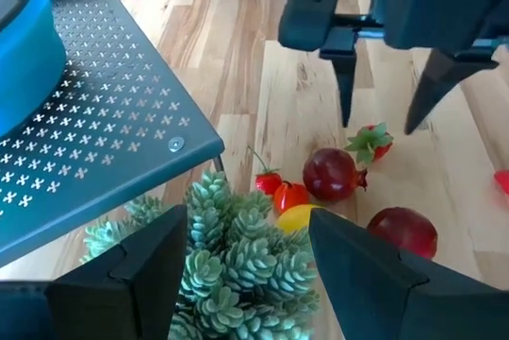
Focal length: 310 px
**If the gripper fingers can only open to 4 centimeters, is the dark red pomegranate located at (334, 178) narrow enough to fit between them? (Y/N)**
N.

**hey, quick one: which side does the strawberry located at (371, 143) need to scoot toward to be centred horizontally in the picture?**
left

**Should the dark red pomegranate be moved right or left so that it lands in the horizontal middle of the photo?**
left

